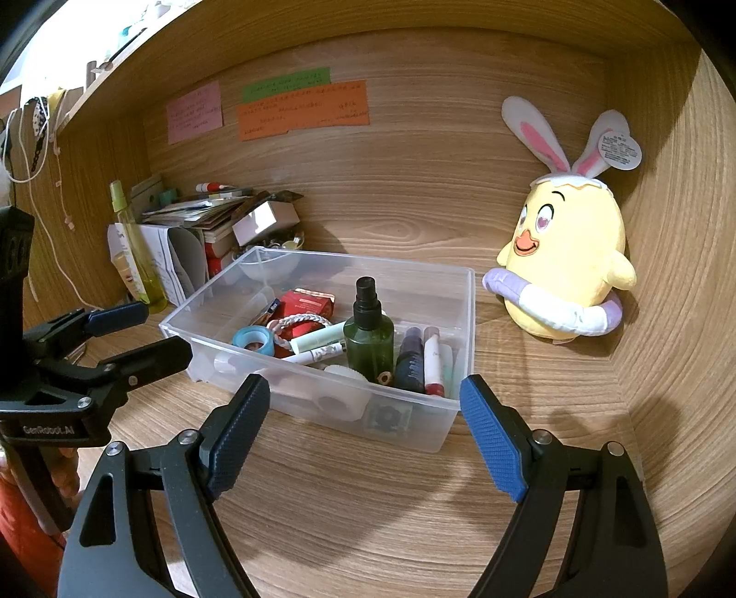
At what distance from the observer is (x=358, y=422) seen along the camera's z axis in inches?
7.53

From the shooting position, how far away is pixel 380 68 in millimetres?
264

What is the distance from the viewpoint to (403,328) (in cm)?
31.1

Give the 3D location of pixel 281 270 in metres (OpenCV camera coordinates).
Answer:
(-0.099, -0.043, 0.336)

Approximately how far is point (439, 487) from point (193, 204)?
43.0 centimetres

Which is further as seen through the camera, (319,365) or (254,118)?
(254,118)

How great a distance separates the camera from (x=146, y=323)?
349 mm

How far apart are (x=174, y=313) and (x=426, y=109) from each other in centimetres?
36.4

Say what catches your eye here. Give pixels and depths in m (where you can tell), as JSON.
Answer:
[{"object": "yellow chick plush", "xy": [568, 272], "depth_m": 0.201}, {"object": "braided white cord", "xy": [301, 322]}, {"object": "dark green spray bottle", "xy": [369, 329], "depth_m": 0.221}]

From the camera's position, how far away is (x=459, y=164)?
12.36 inches

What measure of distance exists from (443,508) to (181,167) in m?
0.62

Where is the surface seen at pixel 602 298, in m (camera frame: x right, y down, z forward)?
(0.224, -0.007, 0.195)

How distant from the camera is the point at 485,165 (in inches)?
11.98

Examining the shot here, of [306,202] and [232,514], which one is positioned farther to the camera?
[306,202]

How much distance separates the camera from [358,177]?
1.188 ft

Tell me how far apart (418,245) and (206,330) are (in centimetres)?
29.8

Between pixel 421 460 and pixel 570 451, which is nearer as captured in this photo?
pixel 570 451

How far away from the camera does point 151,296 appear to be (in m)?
0.36
